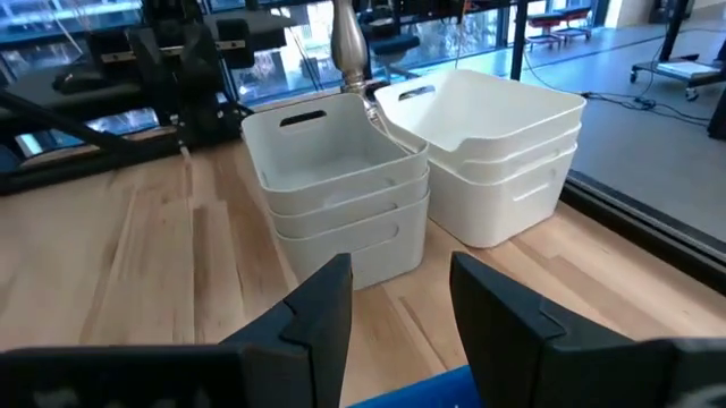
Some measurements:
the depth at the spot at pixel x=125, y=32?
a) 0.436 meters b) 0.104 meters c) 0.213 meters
a
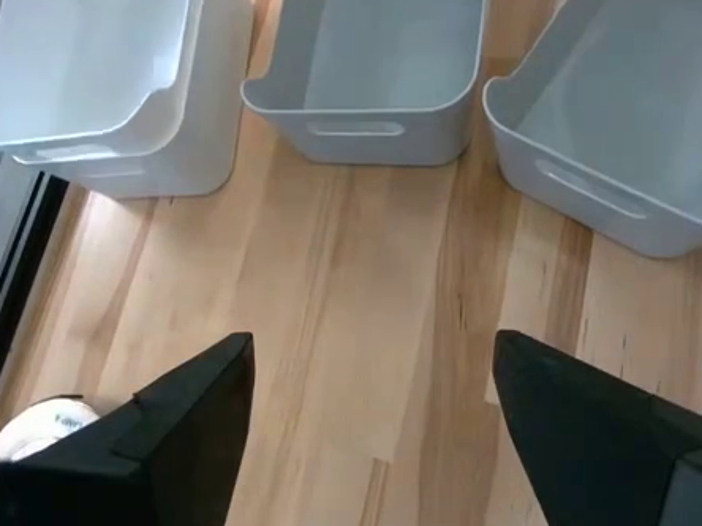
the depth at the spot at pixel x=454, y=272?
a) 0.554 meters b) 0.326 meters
b
